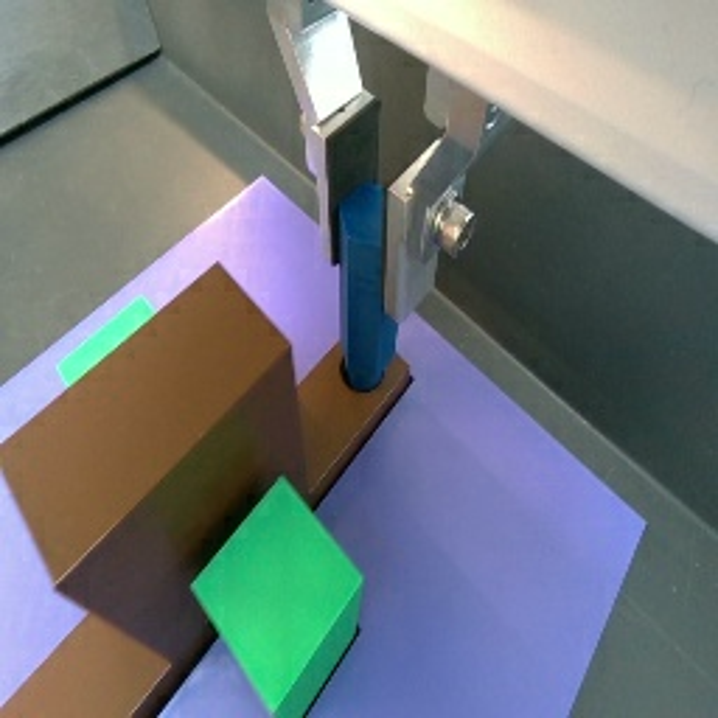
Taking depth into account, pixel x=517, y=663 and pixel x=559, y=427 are thirteen centimetres apart.
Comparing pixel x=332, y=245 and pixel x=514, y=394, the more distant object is pixel x=514, y=394.
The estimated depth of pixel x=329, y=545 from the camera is eleven centimetres.
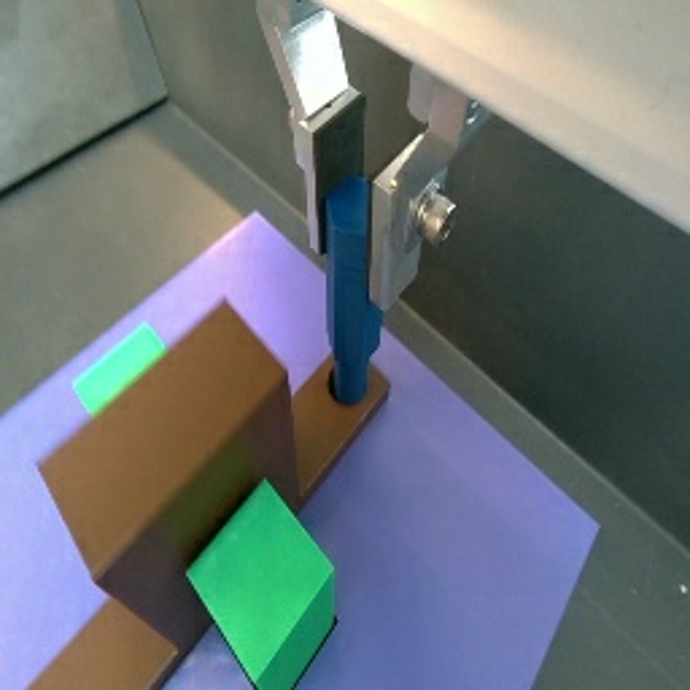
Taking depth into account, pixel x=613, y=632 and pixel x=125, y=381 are twenty-four centimetres apart.
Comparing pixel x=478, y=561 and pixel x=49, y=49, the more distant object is pixel x=49, y=49.
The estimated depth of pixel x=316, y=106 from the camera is thirteen centimetres.
